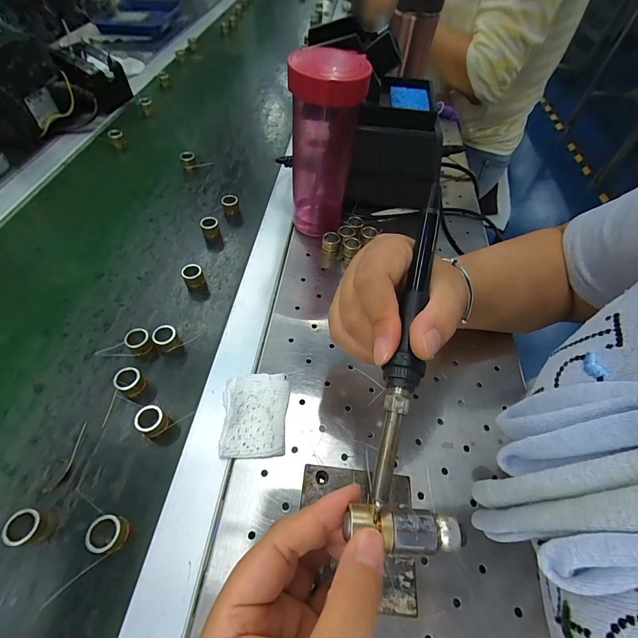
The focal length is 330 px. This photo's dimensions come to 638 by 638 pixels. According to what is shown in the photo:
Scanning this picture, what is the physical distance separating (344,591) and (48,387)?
0.949 feet

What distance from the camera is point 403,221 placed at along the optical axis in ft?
1.43

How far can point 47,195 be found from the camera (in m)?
0.43

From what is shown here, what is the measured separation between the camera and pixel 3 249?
1.213ft

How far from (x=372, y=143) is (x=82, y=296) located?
34.9 centimetres

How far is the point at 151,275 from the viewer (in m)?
0.36

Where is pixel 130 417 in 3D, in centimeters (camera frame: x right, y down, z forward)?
(-15.2, 7.9, 26.7)

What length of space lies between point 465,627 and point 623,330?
0.653 ft

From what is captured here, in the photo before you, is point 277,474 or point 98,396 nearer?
point 277,474

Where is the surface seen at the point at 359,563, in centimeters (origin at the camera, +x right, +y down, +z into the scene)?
(1.6, 10.0, 13.5)

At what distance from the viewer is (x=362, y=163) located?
0.38m

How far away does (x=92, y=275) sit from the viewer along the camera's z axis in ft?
1.17

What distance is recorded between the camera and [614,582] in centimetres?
13.2

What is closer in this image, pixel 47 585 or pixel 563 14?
pixel 47 585

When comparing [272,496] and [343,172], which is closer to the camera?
[272,496]

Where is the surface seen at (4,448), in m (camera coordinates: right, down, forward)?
(-0.239, 0.098, 0.252)

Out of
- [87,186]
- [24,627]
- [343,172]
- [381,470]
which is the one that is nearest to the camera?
[381,470]

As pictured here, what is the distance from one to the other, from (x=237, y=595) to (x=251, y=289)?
25.8 centimetres

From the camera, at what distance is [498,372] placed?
12.20 inches

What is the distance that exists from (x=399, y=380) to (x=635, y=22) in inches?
107.92

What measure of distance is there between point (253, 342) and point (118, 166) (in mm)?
396

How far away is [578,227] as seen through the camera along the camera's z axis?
292mm

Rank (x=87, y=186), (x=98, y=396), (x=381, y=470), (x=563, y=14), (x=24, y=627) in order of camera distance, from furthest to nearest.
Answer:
1. (x=563, y=14)
2. (x=87, y=186)
3. (x=98, y=396)
4. (x=24, y=627)
5. (x=381, y=470)
